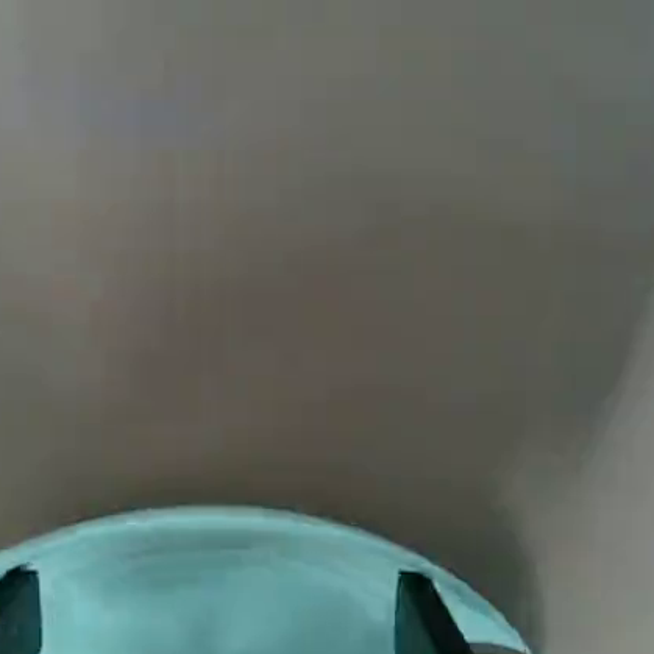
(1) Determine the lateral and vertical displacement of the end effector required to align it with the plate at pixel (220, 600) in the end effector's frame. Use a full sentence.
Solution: Before approaching the plate at pixel (220, 600), the arm must first move 0 millimetres to the left and 5 millimetres down.
